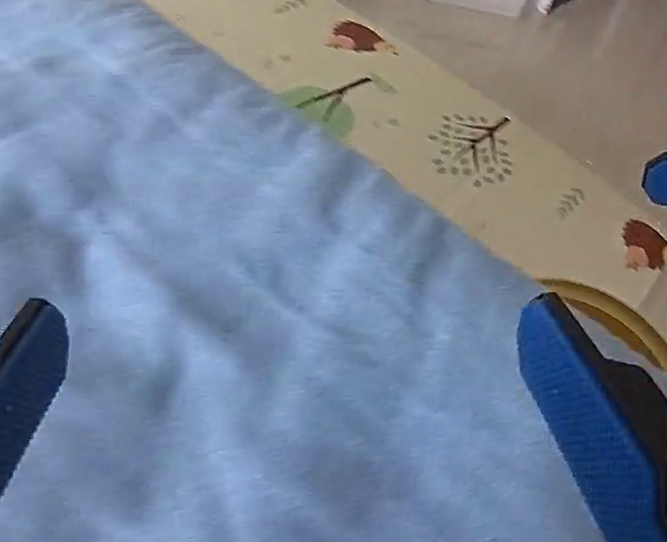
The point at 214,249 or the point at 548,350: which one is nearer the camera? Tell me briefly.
The point at 548,350 is nearer the lens.

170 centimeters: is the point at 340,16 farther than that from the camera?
no

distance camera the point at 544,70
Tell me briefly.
Somewhere near 141.4 centimeters.

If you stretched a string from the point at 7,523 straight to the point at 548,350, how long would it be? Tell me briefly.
I get 16.2 centimeters.

